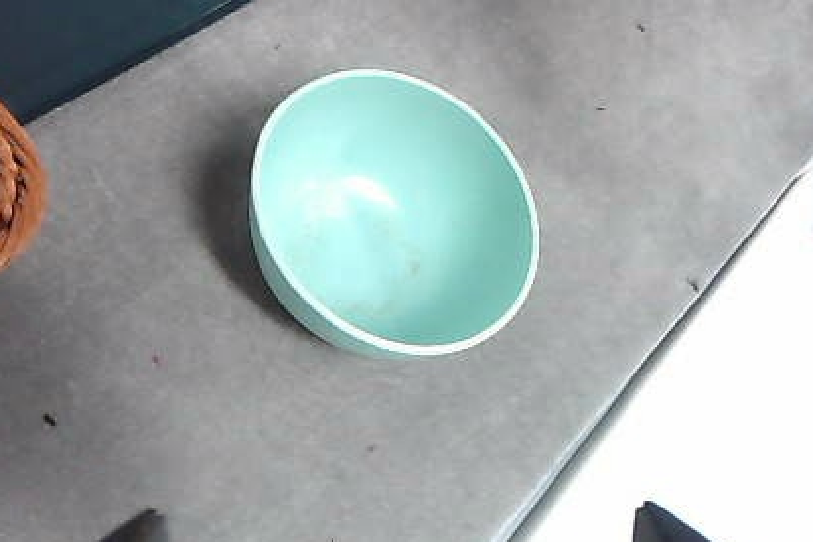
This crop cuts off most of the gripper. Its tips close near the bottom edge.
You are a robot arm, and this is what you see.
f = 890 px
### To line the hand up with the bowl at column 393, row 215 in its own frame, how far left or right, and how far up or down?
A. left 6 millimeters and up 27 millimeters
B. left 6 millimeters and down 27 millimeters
B

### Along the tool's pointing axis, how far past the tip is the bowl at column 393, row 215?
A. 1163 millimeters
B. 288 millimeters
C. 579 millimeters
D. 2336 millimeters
B

